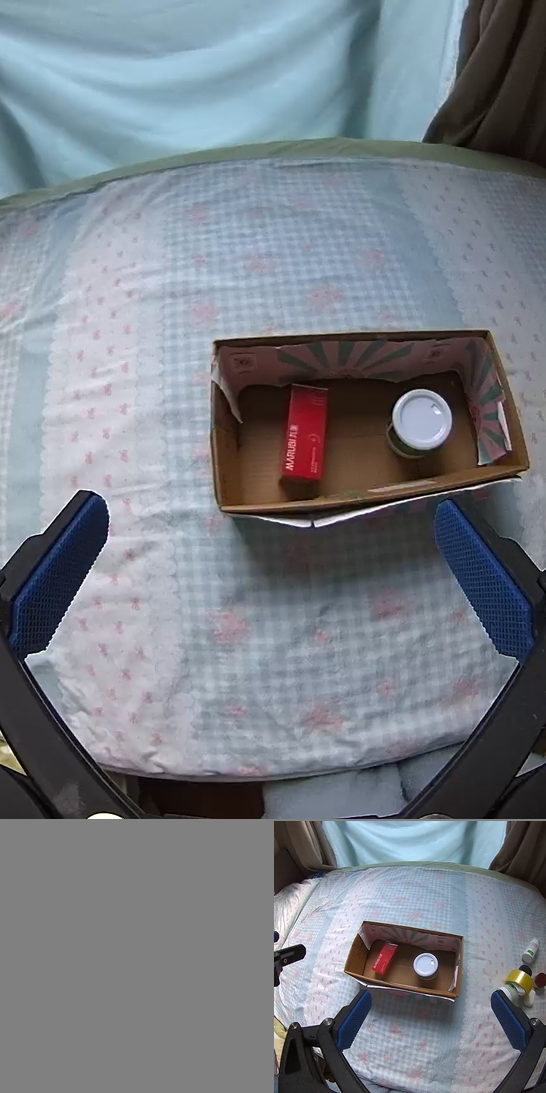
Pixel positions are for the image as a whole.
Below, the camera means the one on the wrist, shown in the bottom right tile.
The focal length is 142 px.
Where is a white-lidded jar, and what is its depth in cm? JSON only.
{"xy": [425, 965], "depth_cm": 40.0}
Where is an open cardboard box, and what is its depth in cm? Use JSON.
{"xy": [353, 959], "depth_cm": 38.6}
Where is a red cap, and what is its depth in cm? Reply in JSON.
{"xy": [540, 979], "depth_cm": 38.1}
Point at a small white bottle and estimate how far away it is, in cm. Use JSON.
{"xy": [531, 950], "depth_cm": 42.0}
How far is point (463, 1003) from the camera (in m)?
0.404
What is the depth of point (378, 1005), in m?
0.398
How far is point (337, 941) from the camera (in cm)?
49.5
